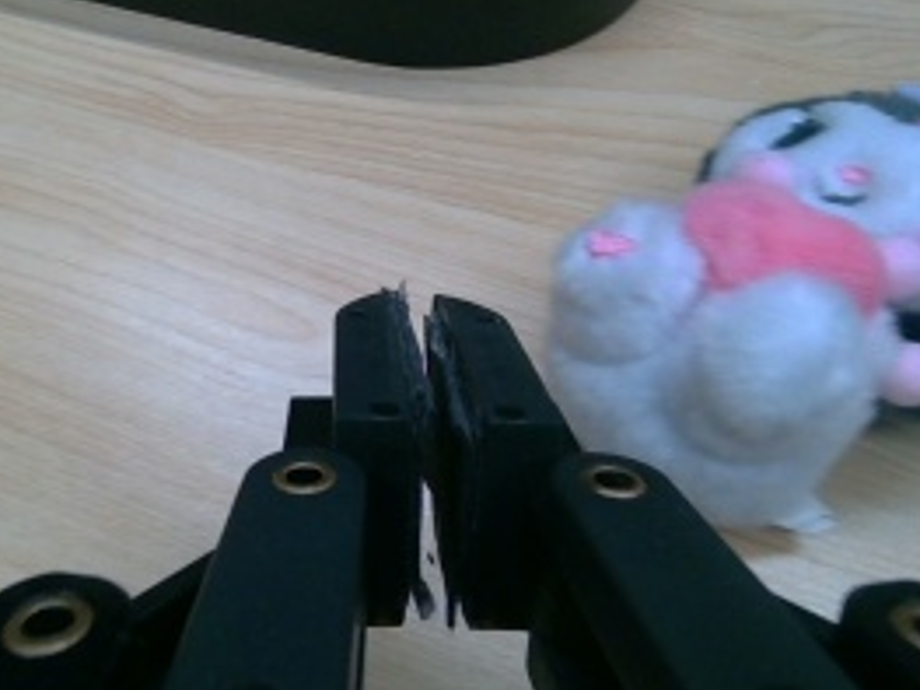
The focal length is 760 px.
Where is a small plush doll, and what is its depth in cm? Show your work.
Pixel: (732, 355)
Edges: (573, 235), (873, 416)
Span in the image = √((873 - 573)² + (416 - 235)²) = 350 px
True span ≈ 5.6 cm
Depth = focal length · true span / span in the image = 760 · 5.6 / 350 = 12.2 cm
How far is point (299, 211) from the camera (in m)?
0.19
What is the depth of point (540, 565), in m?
0.08
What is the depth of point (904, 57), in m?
0.22
